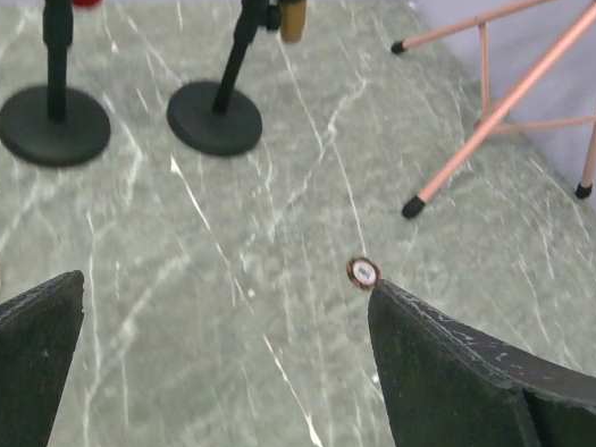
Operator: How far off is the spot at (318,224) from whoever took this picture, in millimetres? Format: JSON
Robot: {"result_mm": 556}
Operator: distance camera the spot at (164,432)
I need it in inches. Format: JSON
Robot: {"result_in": 14.6}
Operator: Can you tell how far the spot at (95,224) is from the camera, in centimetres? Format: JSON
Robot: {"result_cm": 44.6}
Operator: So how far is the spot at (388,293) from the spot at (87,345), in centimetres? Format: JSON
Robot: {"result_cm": 32.8}
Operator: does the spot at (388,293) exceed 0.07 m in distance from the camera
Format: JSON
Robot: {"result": true}
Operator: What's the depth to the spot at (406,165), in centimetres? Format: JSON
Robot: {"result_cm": 67.8}
